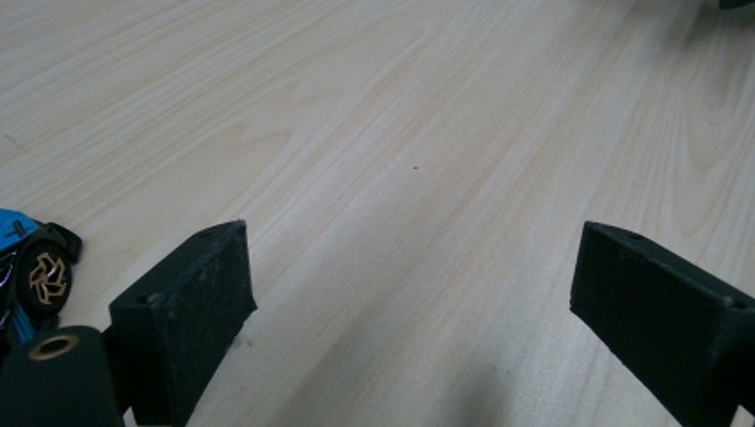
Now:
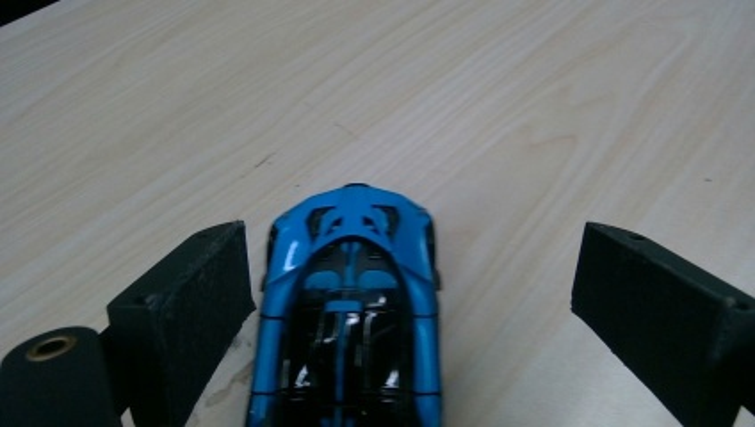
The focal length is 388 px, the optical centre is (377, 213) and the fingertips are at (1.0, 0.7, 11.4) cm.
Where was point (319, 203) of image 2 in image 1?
out of view
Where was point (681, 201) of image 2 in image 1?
[384, 192]
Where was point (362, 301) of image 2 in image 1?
out of view
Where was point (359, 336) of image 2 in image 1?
out of view
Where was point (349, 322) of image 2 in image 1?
out of view
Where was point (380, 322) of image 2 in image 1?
out of view
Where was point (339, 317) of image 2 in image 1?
out of view
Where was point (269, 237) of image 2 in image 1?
out of view
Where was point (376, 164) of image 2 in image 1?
[41, 180]
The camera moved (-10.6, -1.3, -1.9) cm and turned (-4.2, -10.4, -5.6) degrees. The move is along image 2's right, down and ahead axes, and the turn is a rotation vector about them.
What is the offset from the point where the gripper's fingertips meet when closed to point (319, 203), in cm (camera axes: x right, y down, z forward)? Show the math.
In image 1: out of view, so can't triangulate
Depth ≈ 16.2 cm
Right of the camera = (x - centre x) · depth / focal length = (319 - 377) · 16.2 / 388 = -2.4 cm
Down from the camera = (y - centre y) · depth / focal length = (203 - 213) · 16.2 / 388 = -0.4 cm
From the fingertips = (right, down, depth) - fingertips = (-2.4, -0.4, 16.2) - (1.0, 0.7, 11.4) = (-3.4, -1.1, 4.8) cm
Between the fingers? no
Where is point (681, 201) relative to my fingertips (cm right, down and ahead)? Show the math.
In image 1: (384, 192)
Lens distortion: small
Without the rotation = (384, 192) rotated by (4.2, 10.4, 5.6) degrees = (459, 167)
Parallax in x = 459 - 681 = -222 px
Pixels from centre = 459 - 377 = 82 px
Depth = (focal length · move right - pixels from centre · move ahead) / parallax = (388 · (-10.6) - 82 · (-1.9)) / (-222) = (-4112.8 - (-155.8)) / (-222) = -3957 / (-222) = 17.8 cm
Right of the camera ≈ 14.1 cm
Down from the camera ≈ -0.5 cm
From the fingertips = (right, down, depth) - fingertips = (14.1, -0.5, 17.8) - (1.0, 0.7, 11.4) = (13.1, -1.2, 6.4) cm
Between the fingers? no
